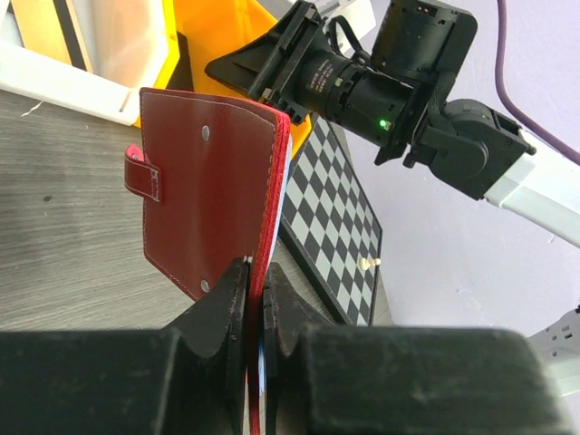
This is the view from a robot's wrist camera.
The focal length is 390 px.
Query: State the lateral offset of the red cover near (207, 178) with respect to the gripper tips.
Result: My estimate is 1.7 cm to the left.
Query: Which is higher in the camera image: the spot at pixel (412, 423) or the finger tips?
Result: The finger tips are higher in the camera image.
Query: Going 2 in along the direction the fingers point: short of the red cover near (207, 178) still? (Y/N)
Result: N
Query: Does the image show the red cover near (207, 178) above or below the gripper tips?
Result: The red cover near (207, 178) appears above the gripper tips in the image.
